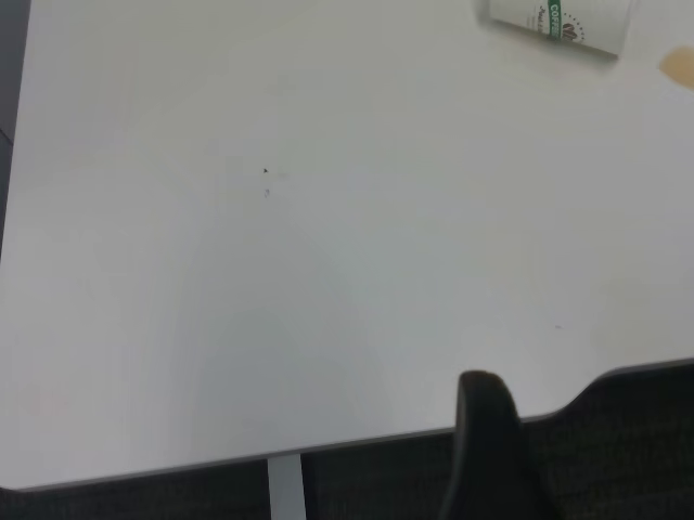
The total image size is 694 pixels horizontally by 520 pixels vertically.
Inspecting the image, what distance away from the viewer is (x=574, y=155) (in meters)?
0.537

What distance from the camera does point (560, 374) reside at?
462mm

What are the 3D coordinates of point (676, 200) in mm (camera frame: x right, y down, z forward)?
(247, -51, 514)

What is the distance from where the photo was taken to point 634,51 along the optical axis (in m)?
0.578

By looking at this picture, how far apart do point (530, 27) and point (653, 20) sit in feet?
0.365

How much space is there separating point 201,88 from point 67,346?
0.249 meters

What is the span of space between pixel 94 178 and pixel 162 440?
23.1 centimetres

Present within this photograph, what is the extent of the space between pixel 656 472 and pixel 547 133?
825 millimetres

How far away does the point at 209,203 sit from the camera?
0.537 metres

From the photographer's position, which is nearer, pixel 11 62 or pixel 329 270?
pixel 329 270

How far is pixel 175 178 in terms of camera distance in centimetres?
54.9

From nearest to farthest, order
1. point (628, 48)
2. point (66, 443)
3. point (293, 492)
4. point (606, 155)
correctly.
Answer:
point (66, 443) → point (606, 155) → point (628, 48) → point (293, 492)

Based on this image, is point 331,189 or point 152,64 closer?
point 331,189

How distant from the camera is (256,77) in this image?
1.936 feet

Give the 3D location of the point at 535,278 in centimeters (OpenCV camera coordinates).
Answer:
(13.4, 0.8, 49.3)

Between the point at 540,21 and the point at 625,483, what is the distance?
2.808 ft

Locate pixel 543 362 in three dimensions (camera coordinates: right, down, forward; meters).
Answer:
(0.132, 0.066, 0.466)

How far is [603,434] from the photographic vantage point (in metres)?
1.163

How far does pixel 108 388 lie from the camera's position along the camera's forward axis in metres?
0.476

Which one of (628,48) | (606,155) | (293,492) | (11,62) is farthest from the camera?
(293,492)

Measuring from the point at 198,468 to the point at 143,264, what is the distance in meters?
0.163

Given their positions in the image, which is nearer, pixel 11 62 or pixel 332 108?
pixel 332 108

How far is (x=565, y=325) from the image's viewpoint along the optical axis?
1.563ft
